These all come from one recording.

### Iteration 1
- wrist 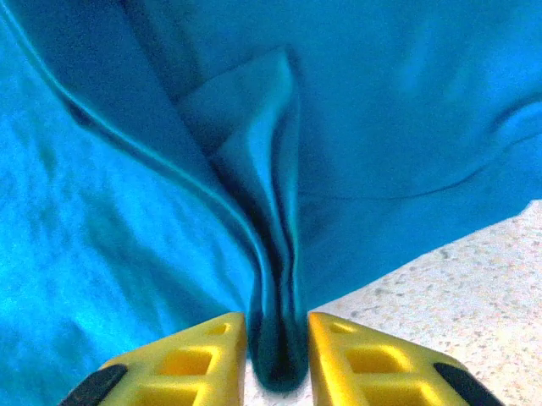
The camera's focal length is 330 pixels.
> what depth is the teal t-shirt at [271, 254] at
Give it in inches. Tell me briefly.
That's 5.0 inches.
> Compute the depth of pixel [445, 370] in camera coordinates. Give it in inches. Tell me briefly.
Roughly 2.4 inches from the viewpoint.
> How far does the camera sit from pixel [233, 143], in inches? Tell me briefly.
That's 5.1 inches.

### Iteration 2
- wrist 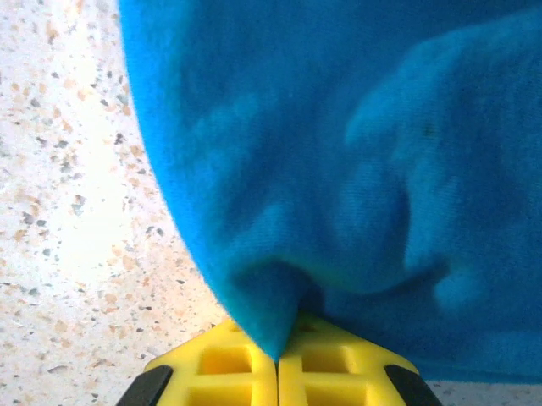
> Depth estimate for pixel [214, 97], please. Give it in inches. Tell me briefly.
It's roughly 2.8 inches from the lens.

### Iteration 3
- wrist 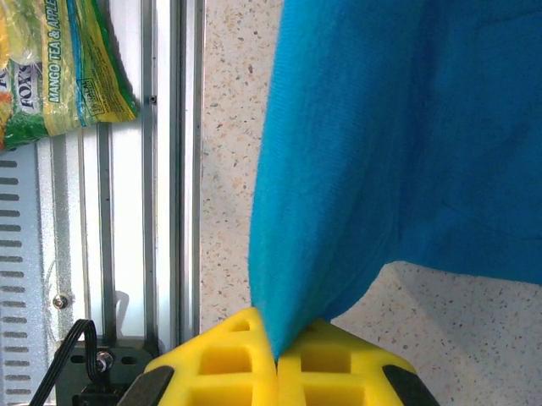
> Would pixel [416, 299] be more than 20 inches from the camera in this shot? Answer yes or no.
no
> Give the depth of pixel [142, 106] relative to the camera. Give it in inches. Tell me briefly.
Depth: 8.5 inches.
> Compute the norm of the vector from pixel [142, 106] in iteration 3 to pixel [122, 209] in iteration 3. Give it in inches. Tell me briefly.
Roughly 2.8 inches in a straight line.
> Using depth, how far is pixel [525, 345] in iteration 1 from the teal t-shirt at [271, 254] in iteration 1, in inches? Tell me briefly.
Best guess: 8.2 inches.
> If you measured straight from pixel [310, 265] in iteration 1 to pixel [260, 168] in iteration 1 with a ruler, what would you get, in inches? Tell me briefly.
About 2.0 inches, straight-line.
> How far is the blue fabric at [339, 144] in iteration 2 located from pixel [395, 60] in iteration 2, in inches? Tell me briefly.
Somewhere around 0.9 inches.
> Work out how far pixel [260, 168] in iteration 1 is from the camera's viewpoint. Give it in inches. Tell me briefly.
About 5.0 inches from the camera.
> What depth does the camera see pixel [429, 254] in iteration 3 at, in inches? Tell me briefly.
That's 8.9 inches.
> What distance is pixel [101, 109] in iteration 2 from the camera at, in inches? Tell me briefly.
I'd say 3.1 inches.
